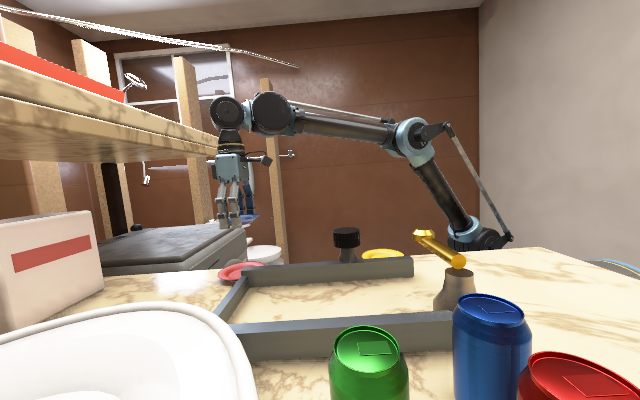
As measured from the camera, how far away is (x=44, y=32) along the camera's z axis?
6.683 ft

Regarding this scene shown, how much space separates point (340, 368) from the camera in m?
0.168

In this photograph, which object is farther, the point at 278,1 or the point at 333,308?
the point at 278,1

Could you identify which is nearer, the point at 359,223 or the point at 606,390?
the point at 606,390

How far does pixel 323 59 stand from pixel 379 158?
1.163 metres

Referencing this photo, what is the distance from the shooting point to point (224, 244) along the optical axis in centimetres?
116.1

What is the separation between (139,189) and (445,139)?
3.331 m

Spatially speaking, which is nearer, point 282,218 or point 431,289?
point 431,289

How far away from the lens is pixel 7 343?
0.304 metres

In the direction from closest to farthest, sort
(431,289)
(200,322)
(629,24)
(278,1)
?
(200,322)
(431,289)
(629,24)
(278,1)

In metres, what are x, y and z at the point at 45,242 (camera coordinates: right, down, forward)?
(-0.543, 0.084, 0.470)

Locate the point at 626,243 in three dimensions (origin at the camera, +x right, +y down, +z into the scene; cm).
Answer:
(171.3, 24.3, 133.0)

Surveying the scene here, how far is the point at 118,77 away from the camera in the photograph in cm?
243.9

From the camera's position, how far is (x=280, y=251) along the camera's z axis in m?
2.174

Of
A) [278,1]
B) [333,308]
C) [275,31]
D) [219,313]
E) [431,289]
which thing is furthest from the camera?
[275,31]

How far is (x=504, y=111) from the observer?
2130 mm

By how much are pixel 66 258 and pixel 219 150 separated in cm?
39.1

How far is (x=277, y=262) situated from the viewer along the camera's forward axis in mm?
2135

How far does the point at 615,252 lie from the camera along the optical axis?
1384mm

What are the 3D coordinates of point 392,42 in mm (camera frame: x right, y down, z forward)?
(733, -1591, 2403)

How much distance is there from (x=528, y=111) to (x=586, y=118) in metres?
0.449

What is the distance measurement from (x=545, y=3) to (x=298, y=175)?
2320 millimetres

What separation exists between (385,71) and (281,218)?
1.831 m
